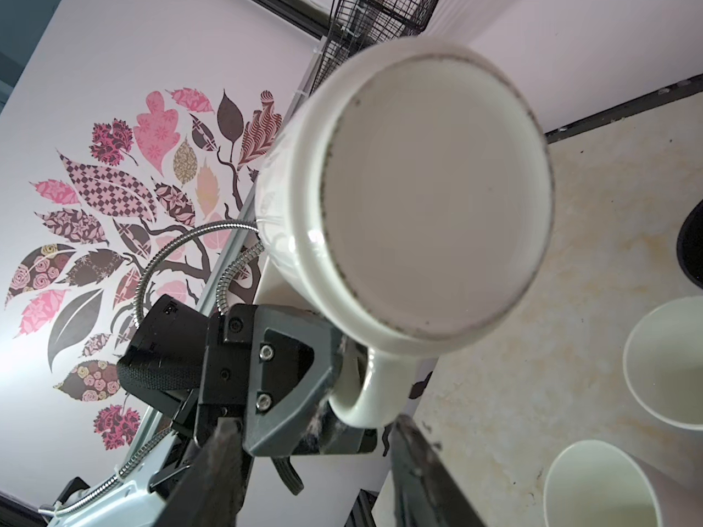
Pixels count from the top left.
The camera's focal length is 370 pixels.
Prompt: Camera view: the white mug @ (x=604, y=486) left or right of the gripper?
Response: Should be right.

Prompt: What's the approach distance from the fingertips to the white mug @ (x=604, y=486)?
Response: Estimated 0.102 m.

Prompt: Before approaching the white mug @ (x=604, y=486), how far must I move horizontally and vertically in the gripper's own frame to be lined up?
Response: Shift 0.222 m right and 0.201 m down.

